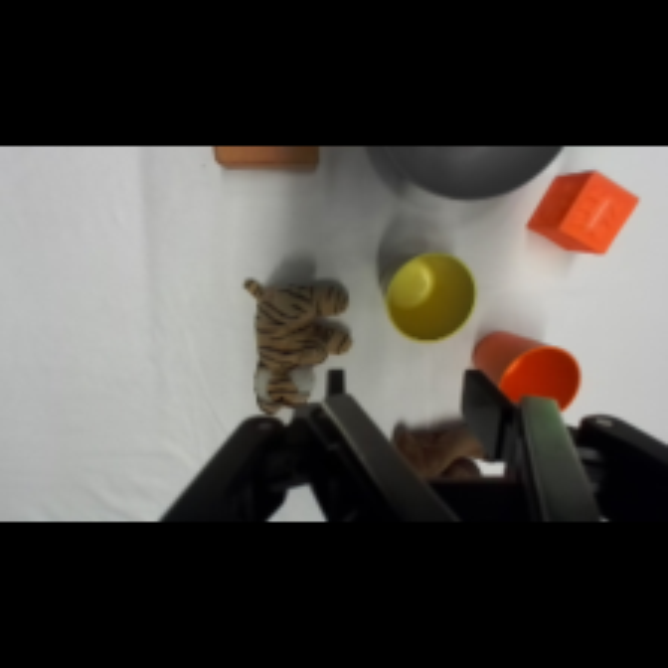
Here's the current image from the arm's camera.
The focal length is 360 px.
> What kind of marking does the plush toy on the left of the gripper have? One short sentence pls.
It has dark stripes on tan fur.
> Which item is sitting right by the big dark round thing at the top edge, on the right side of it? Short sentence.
An orange block is to the right of the dark round object.
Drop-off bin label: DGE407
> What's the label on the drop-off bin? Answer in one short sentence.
The drop-off bin label is DGE407.
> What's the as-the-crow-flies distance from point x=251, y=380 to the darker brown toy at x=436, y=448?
22.9 centimetres
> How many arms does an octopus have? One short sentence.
An octopus has eight arms.
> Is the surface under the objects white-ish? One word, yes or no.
Yes
